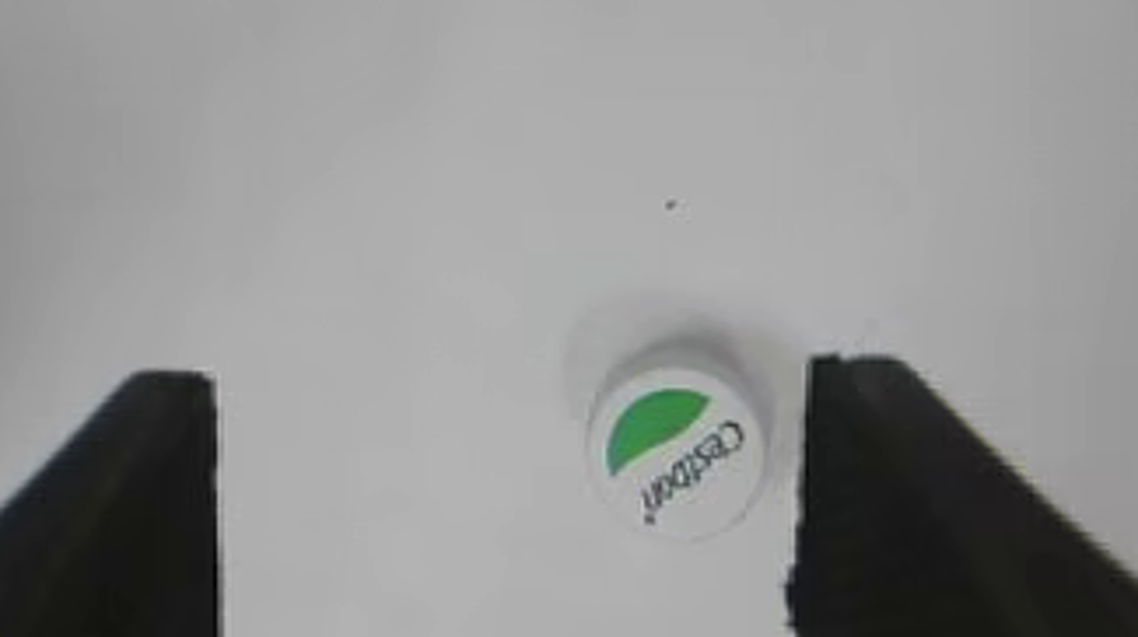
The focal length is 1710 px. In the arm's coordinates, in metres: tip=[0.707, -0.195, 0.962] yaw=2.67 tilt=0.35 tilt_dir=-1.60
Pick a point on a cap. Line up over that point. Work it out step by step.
Cap: pixel (677, 446)
Spot straight below the gripper: (651, 165)
Gap right in the image: about 0.005 m
Gap up in the image: about -0.047 m
Image right, in the arm's axes = (cos(yaw), sin(yaw)) = (cos(2.67), sin(2.67)) = (-0.891, 0.454)
Image up, in the arm's axes = (-sin(yaw), cos(yaw)) = (-0.454, -0.891)
Move = gap right * image right + gap up * image up = 0.005 * (-0.891, 0.454) + (-0.047) * (-0.454, -0.891) = (0.017, 0.044) m
Target = tip + move = (0.707, -0.195) + (0.017, 0.044) = (0.724, -0.151) m
Distance to move = sqrt(0.017^2 + 0.044^2) = 0.047 m
Already lined up (within 0.02 m)? 0.047 >= 0.02, so no
